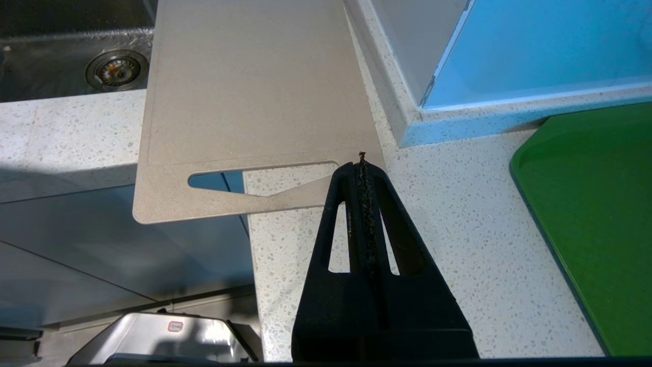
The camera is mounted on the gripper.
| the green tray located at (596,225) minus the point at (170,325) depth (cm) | -44.3 |
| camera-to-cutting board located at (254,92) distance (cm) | 35.4 |
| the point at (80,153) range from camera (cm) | 31.2 |
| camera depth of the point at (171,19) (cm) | 39.7 |
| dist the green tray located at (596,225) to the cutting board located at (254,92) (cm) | 36.8 |
